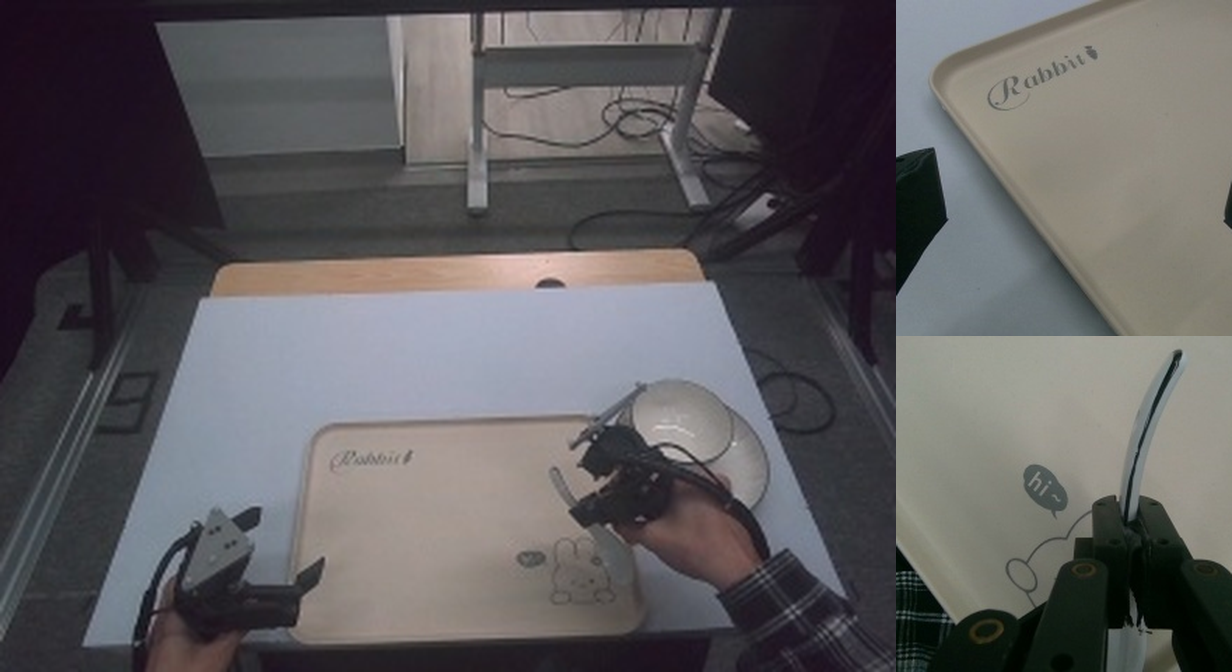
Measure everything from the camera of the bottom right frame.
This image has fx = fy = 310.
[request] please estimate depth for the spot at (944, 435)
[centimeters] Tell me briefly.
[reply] 19.6 cm, roughly.
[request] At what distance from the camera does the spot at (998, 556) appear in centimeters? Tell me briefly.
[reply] Looks like 18.1 cm.
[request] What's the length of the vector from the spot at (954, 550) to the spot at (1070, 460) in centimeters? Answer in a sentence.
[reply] My estimate is 8.9 cm.
